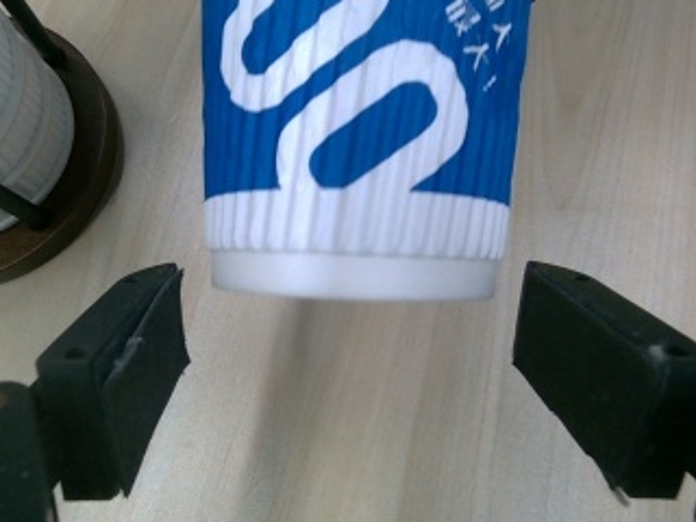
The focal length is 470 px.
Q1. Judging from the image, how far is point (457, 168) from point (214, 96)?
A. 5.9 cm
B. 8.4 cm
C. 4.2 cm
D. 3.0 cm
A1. C.

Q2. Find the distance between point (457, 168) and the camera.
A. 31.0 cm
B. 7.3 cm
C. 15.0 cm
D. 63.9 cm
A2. B.

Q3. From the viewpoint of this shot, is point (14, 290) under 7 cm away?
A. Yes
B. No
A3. B.

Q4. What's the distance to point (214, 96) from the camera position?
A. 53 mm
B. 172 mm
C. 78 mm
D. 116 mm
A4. C.

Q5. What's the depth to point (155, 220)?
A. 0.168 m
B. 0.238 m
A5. A.

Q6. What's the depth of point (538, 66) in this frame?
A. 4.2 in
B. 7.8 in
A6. B.

